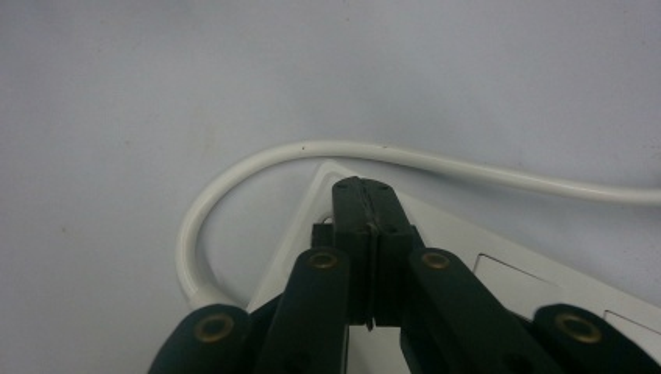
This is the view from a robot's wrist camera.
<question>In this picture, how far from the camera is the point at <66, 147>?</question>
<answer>roughly 14.2 cm</answer>
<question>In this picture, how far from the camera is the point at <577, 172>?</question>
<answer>roughly 14.8 cm</answer>
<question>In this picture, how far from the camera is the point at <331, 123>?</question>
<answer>roughly 14.9 cm</answer>
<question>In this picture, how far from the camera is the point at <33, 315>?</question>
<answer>roughly 12.5 cm</answer>
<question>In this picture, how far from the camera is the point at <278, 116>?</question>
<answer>roughly 14.9 cm</answer>
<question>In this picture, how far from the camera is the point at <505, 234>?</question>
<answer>roughly 14.0 cm</answer>
